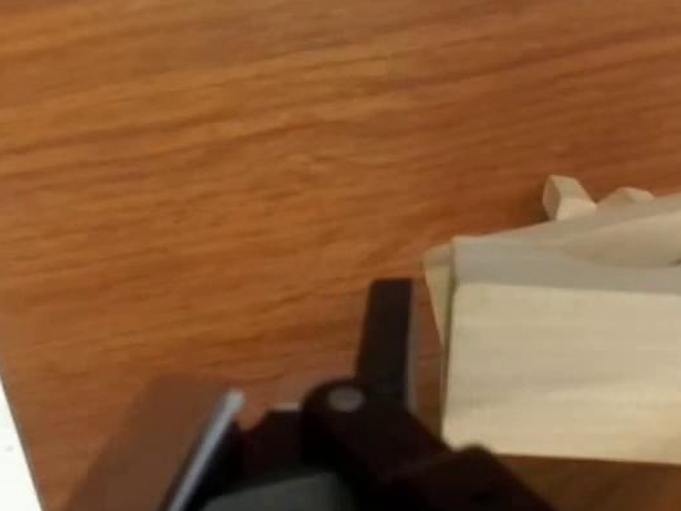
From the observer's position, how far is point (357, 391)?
0.394 feet

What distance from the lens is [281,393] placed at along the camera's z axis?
8.98 inches

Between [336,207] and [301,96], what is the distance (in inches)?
1.02

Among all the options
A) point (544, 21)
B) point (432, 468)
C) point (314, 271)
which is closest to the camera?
point (432, 468)

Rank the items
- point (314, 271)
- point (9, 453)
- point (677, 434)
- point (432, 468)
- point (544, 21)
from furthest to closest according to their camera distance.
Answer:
point (9, 453) → point (314, 271) → point (544, 21) → point (677, 434) → point (432, 468)

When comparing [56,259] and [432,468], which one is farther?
[56,259]

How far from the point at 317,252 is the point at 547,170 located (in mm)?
55

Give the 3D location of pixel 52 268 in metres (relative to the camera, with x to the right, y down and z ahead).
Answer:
(-0.065, 0.003, 0.227)

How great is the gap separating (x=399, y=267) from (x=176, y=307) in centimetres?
5.2

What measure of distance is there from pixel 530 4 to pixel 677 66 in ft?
0.12

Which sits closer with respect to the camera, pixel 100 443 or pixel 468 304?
pixel 468 304

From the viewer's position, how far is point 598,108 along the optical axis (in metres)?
0.20

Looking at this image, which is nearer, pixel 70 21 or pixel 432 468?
pixel 432 468

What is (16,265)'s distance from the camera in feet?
0.75

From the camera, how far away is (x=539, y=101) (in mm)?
204

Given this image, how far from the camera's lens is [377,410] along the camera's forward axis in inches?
4.62

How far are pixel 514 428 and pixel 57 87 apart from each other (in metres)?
0.13

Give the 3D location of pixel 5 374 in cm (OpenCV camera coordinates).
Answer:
(-7.7, 2.7, 23.5)

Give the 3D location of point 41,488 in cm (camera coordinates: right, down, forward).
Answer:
(-7.0, 5.5, 24.2)

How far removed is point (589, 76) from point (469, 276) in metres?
0.07

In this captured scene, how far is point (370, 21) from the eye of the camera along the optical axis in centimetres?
20.4

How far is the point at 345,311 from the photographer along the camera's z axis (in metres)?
0.22

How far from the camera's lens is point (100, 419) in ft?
0.77
